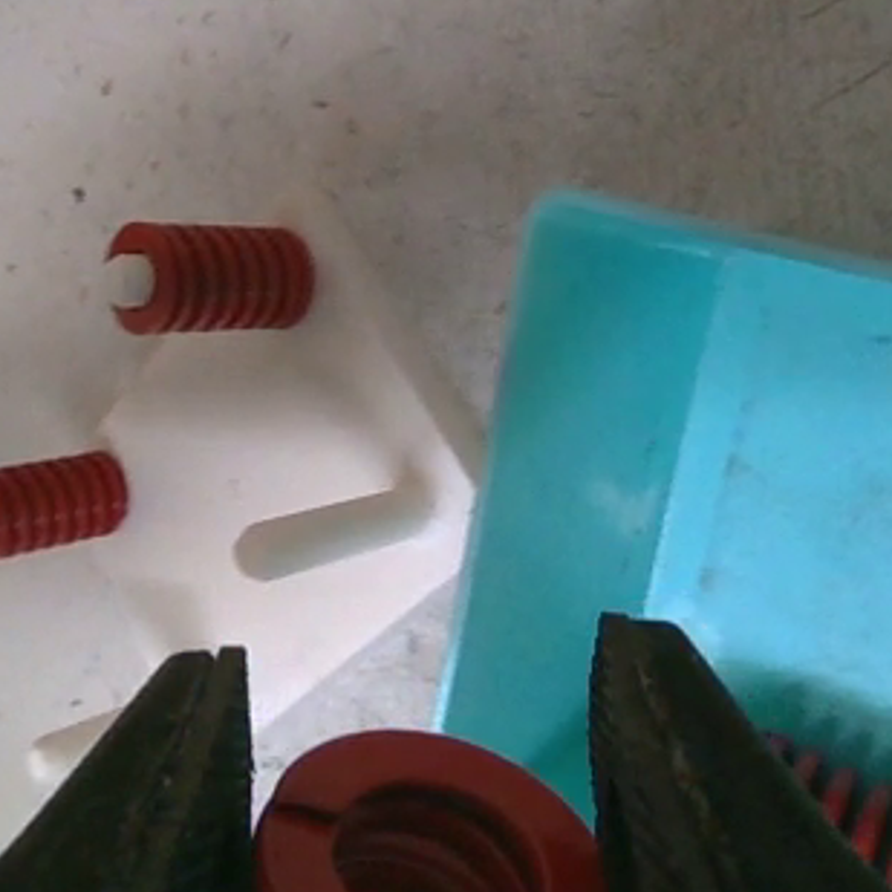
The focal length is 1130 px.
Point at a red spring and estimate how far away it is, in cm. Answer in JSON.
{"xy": [217, 275], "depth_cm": 29.4}
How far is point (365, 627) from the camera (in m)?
0.311
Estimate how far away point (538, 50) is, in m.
0.284
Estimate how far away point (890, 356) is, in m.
0.228
